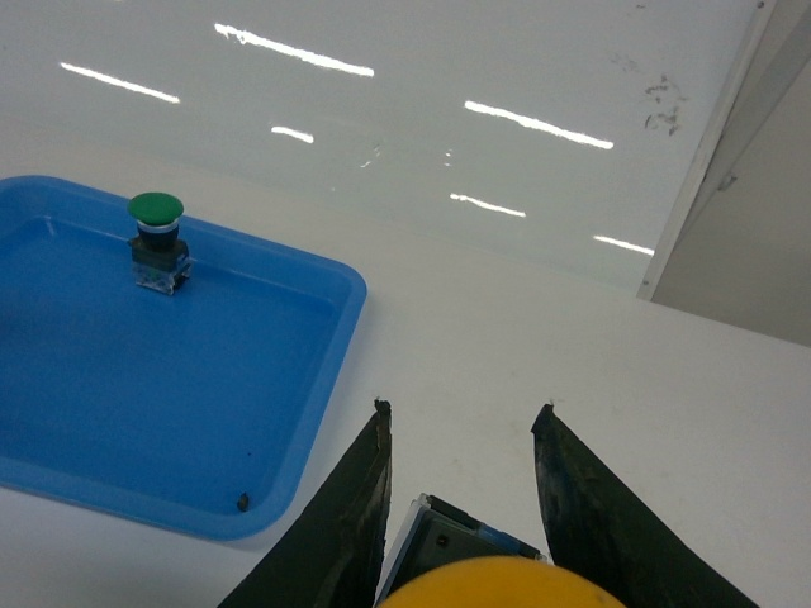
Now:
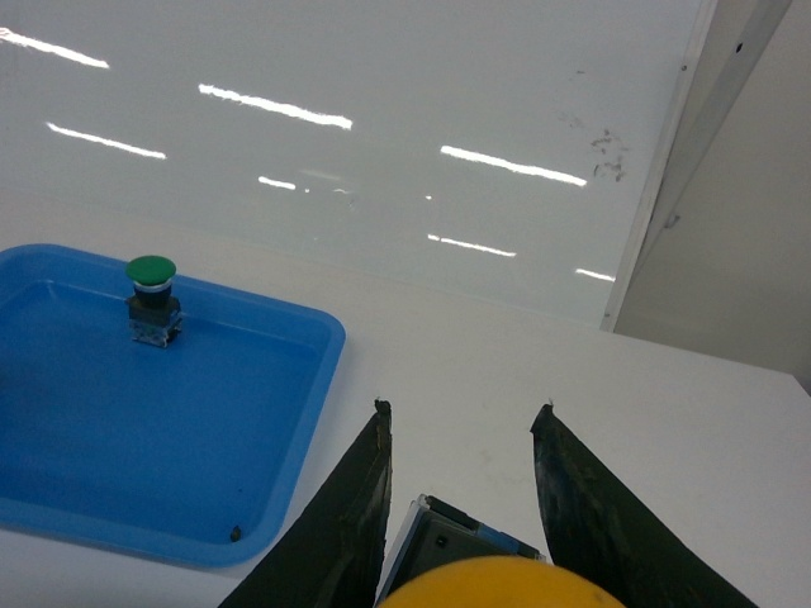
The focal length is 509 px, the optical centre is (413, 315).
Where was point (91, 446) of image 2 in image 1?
[89, 398]
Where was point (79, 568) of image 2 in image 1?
[72, 531]
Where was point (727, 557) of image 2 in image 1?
[772, 551]
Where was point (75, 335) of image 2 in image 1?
[74, 276]
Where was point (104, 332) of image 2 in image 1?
[106, 275]
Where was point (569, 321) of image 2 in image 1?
[604, 286]
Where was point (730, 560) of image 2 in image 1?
[774, 554]
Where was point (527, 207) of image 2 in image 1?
[568, 159]
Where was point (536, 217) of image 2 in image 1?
[577, 171]
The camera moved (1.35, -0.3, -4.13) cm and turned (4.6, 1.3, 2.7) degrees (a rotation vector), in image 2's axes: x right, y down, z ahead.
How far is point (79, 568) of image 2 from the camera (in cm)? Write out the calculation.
Match in image 1: (72, 531)
Lens distortion: small
Without the rotation = (72, 531) rotated by (-4.6, -1.3, -2.7) degrees = (53, 602)
Disparity in y = 602 − 568 = 34 px
Pixels from centre = 602 − 315 = 287 px
Depth = (focal length × move down − pixels from centre × move ahead) ÷ disparity = (509 × (-0.3) − 287 × (-4.13)) ÷ 34 = (-152.7 − (-1185.31)) ÷ 34 = 1032.61 ÷ 34 = 30.4 cm
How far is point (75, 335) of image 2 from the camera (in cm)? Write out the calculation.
Match in image 1: (74, 276)
Lens distortion: small
Without the rotation = (74, 276) rotated by (-4.6, -1.3, -2.7) degrees = (57, 333)
Disparity in x = 57 − 75 = -18 px
Pixels from centre = 57 − 413 = -356 px
Depth = (focal length × move right − pixels from centre × move ahead) ÷ disparity = (509 × 1.35 − (-356) × (-4.13)) ÷ (-18) = (687.15 − 1470.28) ÷ (-18) = -783.13 ÷ (-18) = 43.5 cm
